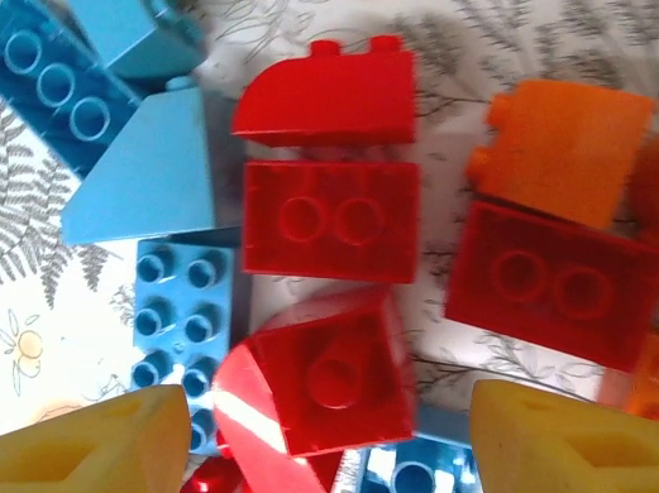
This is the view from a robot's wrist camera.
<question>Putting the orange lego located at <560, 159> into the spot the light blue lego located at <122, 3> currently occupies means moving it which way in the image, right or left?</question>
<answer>left</answer>
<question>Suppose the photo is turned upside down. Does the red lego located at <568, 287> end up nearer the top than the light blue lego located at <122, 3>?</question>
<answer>yes</answer>
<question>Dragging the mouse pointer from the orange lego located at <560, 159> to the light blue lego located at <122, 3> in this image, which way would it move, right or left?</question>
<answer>left</answer>
